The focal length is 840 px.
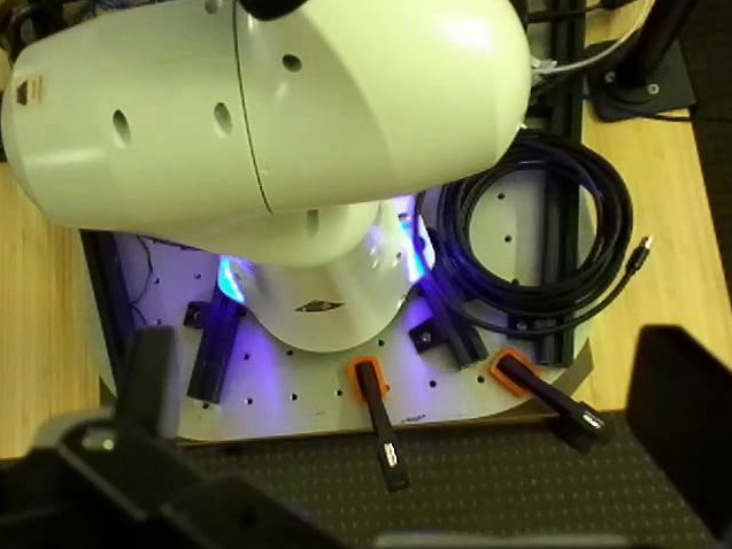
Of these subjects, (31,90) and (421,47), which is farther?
(31,90)

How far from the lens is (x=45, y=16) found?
80.5cm

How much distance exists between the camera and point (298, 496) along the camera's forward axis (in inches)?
58.11

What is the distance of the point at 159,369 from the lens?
13.5 cm

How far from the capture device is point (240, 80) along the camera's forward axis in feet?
1.230

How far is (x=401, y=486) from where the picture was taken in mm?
741

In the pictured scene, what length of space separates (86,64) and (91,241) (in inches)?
15.77

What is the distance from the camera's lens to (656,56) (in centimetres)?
76.8

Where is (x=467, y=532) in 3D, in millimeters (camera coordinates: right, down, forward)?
(166, 434, 1449)

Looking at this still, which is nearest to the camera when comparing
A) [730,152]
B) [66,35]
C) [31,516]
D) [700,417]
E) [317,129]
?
[31,516]

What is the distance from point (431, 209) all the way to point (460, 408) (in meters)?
0.174

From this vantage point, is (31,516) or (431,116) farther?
(431,116)

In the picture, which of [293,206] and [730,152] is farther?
[730,152]

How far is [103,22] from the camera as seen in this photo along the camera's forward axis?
0.394 m

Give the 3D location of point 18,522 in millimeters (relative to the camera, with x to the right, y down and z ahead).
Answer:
(-45, 32, 104)

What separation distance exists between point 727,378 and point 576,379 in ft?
2.020

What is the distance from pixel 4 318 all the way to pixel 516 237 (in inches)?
19.23

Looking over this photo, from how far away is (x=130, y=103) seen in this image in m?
0.375

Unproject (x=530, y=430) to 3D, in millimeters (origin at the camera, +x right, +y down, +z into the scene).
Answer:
(275, 266, 1488)

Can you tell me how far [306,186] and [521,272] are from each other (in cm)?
40.9

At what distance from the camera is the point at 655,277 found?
2.517 ft

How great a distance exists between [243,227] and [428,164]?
0.130 meters

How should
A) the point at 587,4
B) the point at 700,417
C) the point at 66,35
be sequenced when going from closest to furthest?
the point at 700,417
the point at 66,35
the point at 587,4
